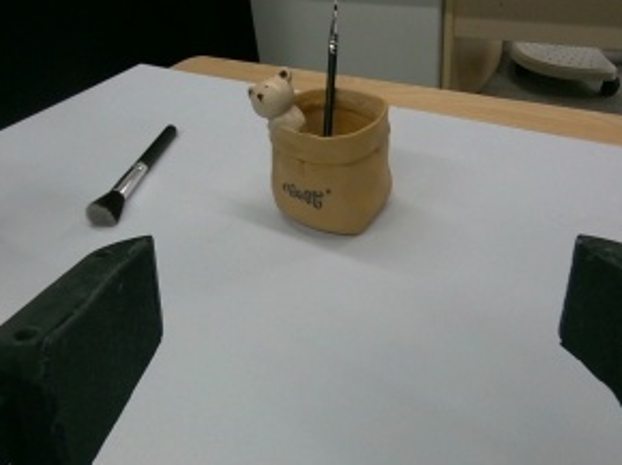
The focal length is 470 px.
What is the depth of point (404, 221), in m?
0.323
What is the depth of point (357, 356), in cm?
24.3
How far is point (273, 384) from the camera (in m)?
0.236
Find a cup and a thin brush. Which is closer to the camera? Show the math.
Cup: pixel (331, 170), depth ≈ 28.3 cm
Thin brush: pixel (106, 208), depth ≈ 35.4 cm
Compare the depths: 28.3 < 35.4
Closer to the camera: cup
